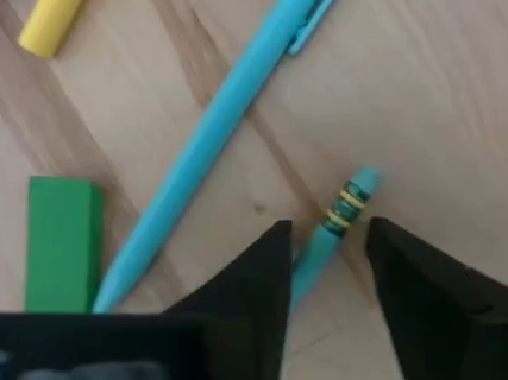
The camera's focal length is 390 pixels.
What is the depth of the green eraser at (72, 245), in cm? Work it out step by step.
Actual span ~ 1.9 cm
Endpoints: (29, 244), (99, 246)
Span in pixels = sqrt((99 - 29)**2 + (246 - 244)**2) = 70 px
Depth = focal length * actual span / span in pixels = 390 * 1.9 / 70 = 10.6 cm
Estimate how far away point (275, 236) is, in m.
0.092
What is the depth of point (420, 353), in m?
0.075
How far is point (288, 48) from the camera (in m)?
0.103
